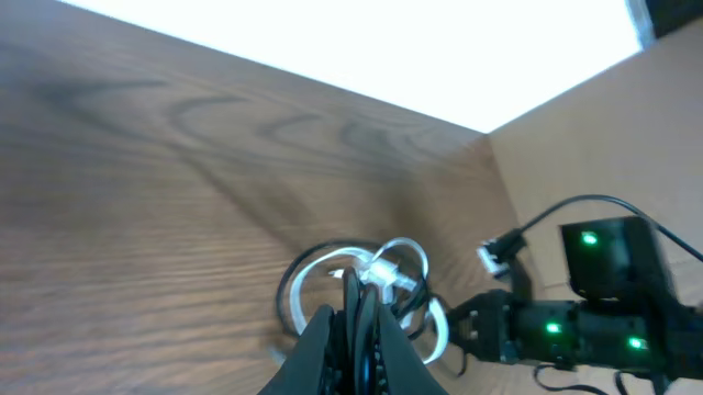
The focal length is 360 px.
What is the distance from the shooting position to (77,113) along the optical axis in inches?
11.69

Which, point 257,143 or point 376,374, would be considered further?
point 257,143

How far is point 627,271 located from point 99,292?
15.96 inches

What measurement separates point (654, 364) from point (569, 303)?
7.0 centimetres

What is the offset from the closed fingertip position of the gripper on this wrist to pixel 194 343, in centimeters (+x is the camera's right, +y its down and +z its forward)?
(-13.2, 8.8, 20.1)

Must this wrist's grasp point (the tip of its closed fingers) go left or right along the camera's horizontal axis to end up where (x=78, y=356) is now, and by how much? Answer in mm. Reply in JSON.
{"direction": "left", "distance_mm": 189}

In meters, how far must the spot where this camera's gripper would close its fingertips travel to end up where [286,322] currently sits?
0.288

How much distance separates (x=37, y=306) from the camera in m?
0.238

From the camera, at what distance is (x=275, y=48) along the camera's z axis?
1.489 ft

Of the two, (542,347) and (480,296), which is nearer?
(542,347)

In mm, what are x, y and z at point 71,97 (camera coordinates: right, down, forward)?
(-238, -85, 298)

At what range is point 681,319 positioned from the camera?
259 mm

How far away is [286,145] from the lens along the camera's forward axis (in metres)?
0.447

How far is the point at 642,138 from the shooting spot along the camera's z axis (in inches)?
28.24

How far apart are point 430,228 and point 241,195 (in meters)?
0.340

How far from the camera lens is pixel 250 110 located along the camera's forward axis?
16.85 inches

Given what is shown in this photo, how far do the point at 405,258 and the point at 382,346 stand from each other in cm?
46.9

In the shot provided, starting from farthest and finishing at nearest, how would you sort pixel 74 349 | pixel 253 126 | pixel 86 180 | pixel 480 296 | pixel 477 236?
pixel 477 236
pixel 253 126
pixel 480 296
pixel 86 180
pixel 74 349

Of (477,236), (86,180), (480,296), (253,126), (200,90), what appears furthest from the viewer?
(477,236)

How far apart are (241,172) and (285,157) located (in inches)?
2.64

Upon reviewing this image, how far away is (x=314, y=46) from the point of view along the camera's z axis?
46.9cm

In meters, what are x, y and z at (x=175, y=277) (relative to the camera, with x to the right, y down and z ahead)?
(-0.153, 0.068, 0.304)

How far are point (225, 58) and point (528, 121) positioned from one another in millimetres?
737

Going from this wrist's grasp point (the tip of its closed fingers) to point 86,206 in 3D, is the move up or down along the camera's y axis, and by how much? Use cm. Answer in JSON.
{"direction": "up", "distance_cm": 2.7}

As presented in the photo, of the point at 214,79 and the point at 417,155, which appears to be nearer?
the point at 214,79

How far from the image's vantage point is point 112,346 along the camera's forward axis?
25.8 centimetres

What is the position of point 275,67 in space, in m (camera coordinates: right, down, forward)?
(-0.107, -0.178, 0.484)
